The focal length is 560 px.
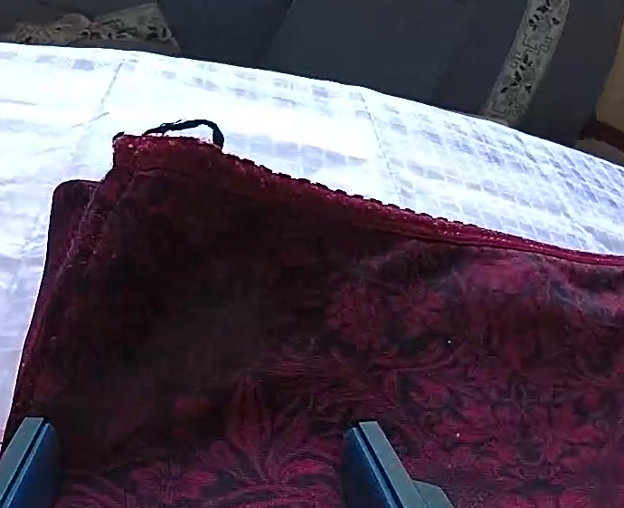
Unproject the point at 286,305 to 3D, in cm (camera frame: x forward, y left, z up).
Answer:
(14.1, 0.6, -1.3)

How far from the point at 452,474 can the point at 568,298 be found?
0.074m

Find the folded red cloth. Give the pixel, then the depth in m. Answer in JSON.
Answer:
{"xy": [422, 396], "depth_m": 0.135}

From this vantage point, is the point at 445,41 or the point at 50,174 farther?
the point at 445,41

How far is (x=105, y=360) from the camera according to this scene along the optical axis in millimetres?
117

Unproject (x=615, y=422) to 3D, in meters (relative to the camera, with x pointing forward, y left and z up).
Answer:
(0.143, -0.092, -0.047)

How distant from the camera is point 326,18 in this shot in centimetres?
98.0

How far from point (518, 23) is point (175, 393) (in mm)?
1264

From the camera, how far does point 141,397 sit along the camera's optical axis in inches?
4.56

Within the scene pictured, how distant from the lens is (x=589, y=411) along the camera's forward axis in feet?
0.472

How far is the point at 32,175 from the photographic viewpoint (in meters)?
0.214

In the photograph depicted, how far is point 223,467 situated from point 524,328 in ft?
0.308

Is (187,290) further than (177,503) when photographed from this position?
Yes

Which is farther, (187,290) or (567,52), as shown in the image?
(567,52)

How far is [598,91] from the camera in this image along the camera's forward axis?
126.4 centimetres

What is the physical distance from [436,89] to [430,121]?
2.749 ft

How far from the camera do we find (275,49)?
1033mm

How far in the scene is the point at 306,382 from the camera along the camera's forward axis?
129 millimetres
